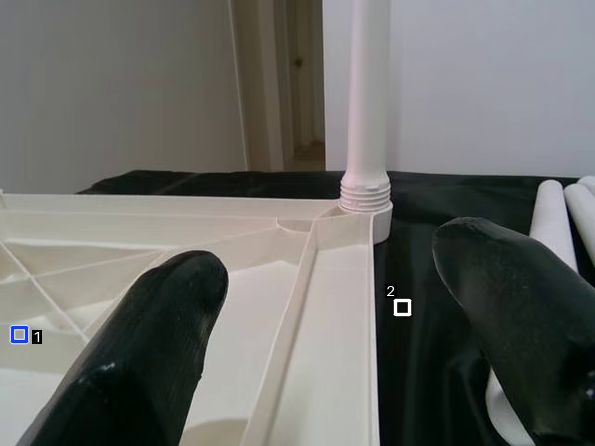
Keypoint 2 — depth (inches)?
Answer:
10.6 inches
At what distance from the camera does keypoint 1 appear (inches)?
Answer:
8.5 inches
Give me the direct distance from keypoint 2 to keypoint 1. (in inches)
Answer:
9.4 inches
